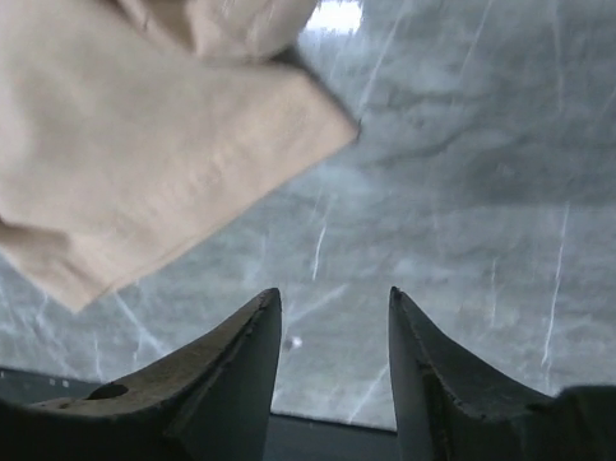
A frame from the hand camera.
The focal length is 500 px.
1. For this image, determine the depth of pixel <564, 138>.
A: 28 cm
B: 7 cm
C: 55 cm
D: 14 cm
D
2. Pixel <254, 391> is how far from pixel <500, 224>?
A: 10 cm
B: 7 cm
A
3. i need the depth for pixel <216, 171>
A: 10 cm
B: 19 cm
B
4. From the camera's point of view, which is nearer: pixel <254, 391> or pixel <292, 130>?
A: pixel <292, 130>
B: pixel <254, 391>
B
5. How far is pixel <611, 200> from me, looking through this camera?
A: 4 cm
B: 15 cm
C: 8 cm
B
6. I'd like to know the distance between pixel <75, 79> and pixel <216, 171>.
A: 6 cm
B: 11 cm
A
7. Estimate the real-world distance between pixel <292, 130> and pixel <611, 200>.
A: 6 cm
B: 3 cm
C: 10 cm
C
